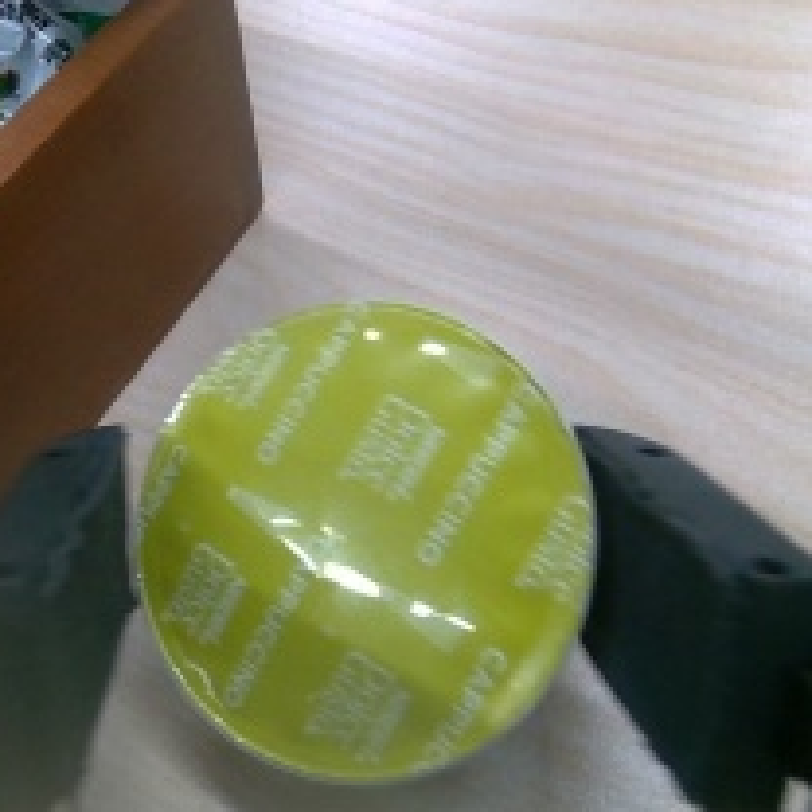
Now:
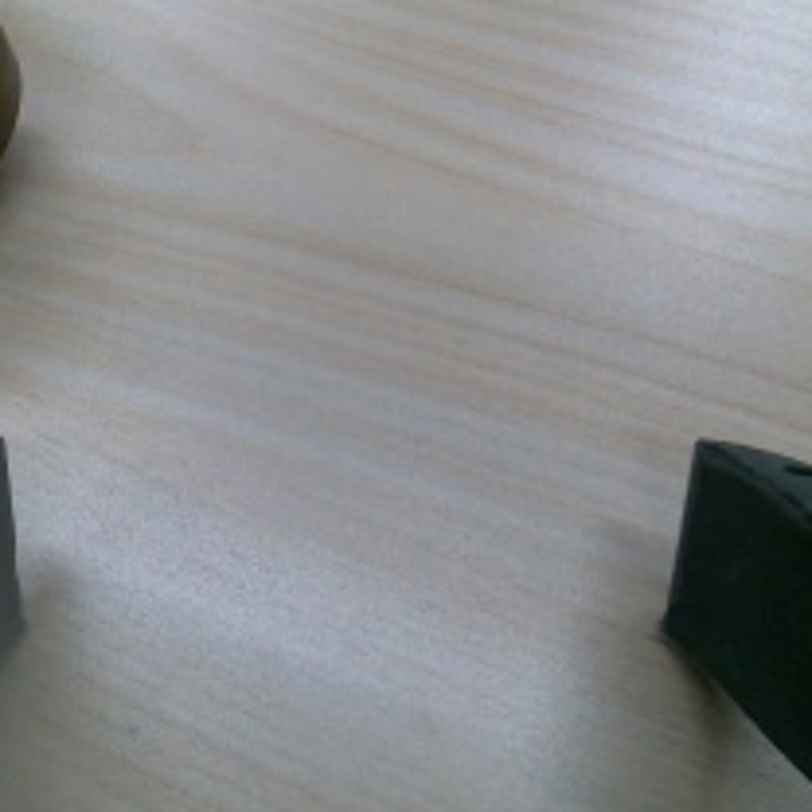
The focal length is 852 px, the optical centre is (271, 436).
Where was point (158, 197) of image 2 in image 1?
hidden
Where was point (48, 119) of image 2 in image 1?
hidden
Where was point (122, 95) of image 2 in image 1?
hidden
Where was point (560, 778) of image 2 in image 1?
out of view
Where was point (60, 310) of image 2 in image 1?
[565, 801]
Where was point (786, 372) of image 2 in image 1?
out of view
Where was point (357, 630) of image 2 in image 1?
out of view
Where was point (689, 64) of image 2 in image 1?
out of view
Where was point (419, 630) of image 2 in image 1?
out of view
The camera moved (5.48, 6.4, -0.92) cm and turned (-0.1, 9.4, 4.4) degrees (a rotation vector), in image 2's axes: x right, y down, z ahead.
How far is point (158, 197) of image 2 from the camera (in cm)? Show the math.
Match in image 1: hidden, so can't triangulate
Depth ≈ 13.6 cm
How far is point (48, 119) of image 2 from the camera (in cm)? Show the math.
Match in image 1: hidden, so can't triangulate
Depth ≈ 14.4 cm
